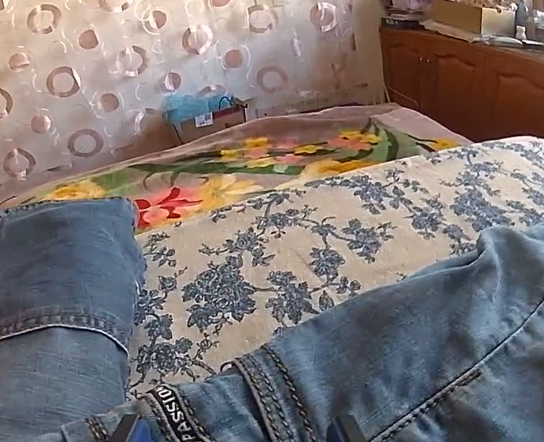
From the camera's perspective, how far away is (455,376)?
0.461 ft

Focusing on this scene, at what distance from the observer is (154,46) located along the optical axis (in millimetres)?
1785

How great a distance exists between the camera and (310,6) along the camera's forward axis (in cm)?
190.6

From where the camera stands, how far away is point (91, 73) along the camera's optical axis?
172.0 centimetres

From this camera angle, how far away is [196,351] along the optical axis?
9.41 inches

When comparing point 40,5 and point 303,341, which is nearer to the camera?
point 303,341

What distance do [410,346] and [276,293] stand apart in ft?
0.447

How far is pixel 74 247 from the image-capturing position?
0.779ft

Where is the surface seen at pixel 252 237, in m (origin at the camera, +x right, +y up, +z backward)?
(-0.015, -0.013, -0.337)

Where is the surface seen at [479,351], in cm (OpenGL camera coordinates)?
(8.2, -4.7, -14.7)

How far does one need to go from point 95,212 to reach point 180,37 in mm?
1780

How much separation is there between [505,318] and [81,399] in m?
0.188

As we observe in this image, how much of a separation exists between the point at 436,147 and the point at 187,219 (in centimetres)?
98.7

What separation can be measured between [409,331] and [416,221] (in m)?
0.195

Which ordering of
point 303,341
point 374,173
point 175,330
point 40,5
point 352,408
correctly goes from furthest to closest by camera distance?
point 40,5 → point 374,173 → point 175,330 → point 303,341 → point 352,408

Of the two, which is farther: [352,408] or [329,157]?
[329,157]

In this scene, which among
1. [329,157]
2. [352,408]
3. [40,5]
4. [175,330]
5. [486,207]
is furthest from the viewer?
[40,5]

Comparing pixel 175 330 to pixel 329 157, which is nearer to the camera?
pixel 175 330

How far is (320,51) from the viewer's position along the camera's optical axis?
2.026 metres

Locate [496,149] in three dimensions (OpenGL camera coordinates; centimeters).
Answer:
(25.8, 9.5, -44.7)

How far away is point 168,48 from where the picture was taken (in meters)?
1.813

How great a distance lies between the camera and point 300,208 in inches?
14.45

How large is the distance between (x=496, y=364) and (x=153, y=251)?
0.891 feet
